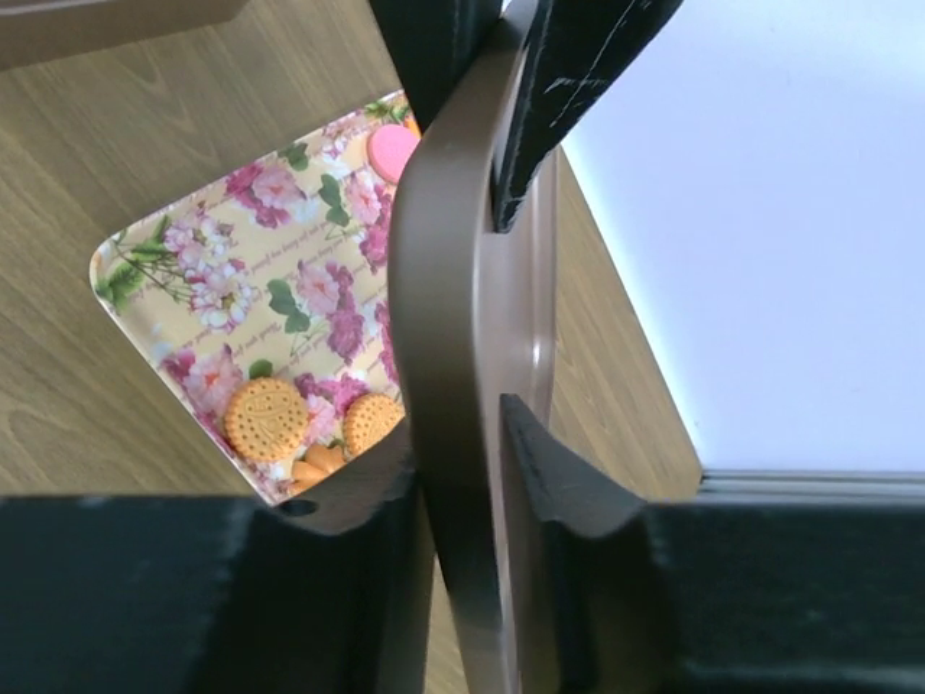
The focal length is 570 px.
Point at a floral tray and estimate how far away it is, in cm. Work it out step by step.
Position in the image: (252, 278)
Edge pixels: (236, 170), (355, 397)
Span in pixels = sqrt((355 - 236)^2 + (397 - 170)^2) = 256 px
True span: about 15.5 cm
Depth = focal length * true span / span in pixels = 570 * 15.5 / 256 = 34.5 cm
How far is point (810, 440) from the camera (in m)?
0.758
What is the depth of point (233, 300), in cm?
32.3
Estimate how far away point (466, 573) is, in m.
0.097
